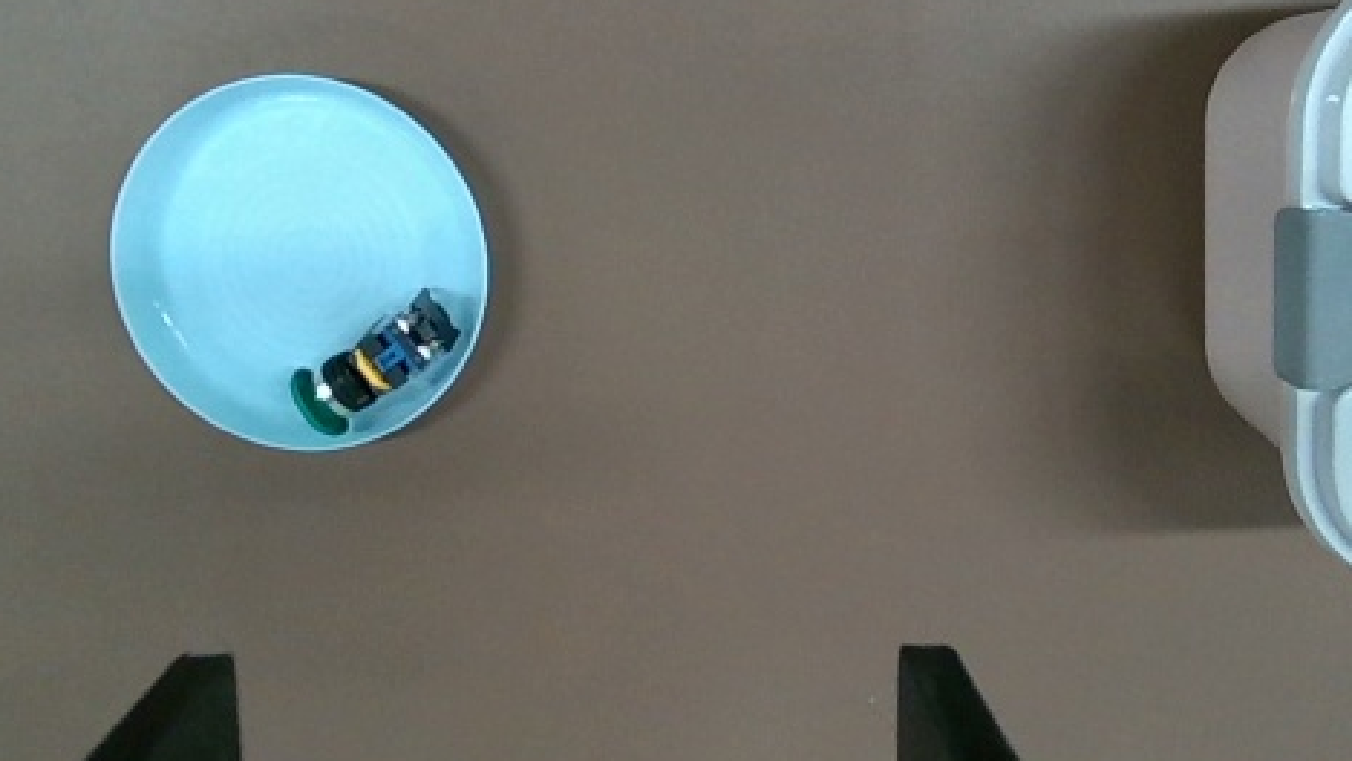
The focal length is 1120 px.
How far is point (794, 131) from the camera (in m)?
0.533
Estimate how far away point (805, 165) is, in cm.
53.5
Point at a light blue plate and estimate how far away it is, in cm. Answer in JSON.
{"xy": [286, 211], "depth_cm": 55.0}
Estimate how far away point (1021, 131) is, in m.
0.527
